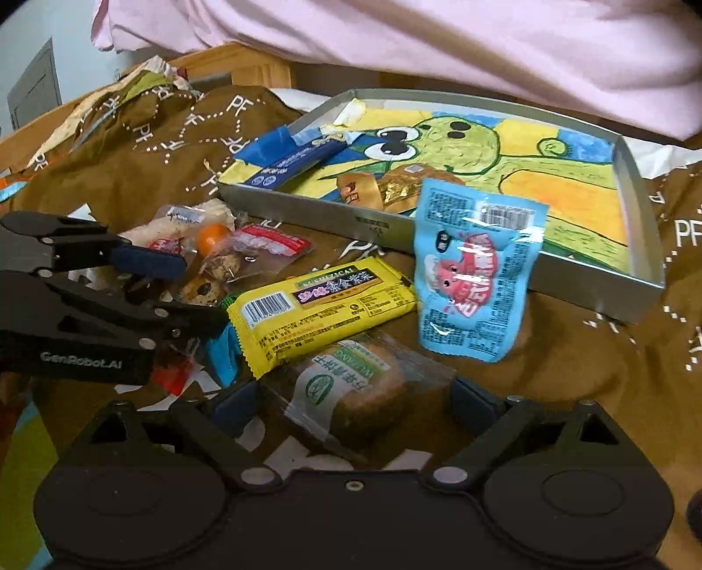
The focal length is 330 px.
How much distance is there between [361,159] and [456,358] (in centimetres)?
22.8

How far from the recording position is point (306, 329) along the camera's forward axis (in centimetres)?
16.2

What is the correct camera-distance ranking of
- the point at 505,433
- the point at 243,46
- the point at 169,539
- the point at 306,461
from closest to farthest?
1. the point at 169,539
2. the point at 505,433
3. the point at 306,461
4. the point at 243,46

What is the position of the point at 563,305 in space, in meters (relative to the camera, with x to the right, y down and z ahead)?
(0.121, 0.002, 0.163)

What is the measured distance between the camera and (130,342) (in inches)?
3.91

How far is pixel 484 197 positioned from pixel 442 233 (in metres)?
0.028

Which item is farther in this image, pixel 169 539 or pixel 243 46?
pixel 243 46

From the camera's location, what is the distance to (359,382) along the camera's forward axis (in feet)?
0.452

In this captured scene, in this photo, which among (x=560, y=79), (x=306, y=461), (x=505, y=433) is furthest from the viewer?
(x=560, y=79)

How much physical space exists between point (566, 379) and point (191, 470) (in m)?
0.154

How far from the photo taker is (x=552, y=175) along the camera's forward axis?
0.810ft

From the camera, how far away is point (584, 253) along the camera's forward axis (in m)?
0.186

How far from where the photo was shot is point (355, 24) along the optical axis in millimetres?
312

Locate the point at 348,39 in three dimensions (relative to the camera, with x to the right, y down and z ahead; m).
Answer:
(-0.010, -0.344, 0.327)

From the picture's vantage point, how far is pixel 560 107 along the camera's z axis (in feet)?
0.947

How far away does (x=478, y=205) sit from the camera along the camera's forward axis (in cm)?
14.5

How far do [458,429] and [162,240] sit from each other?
0.779 feet

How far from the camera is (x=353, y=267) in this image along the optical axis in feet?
0.671

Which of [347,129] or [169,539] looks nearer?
[169,539]

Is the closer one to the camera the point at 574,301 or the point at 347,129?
the point at 574,301

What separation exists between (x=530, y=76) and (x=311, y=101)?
0.296 meters

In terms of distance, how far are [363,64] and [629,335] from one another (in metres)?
0.418

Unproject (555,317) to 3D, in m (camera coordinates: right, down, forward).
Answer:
(0.112, 0.008, 0.160)
